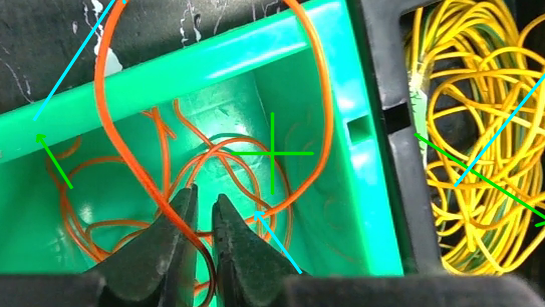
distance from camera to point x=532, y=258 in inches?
9.0 inches.
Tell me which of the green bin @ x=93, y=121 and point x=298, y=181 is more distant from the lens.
Point x=298, y=181.
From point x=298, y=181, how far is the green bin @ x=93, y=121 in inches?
3.8 inches.
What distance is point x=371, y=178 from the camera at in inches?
4.8 inches.
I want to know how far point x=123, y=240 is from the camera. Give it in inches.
7.3 inches.
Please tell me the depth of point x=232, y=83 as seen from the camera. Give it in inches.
7.1 inches.
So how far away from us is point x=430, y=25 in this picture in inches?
6.4 inches.
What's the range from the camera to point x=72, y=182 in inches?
6.8 inches.
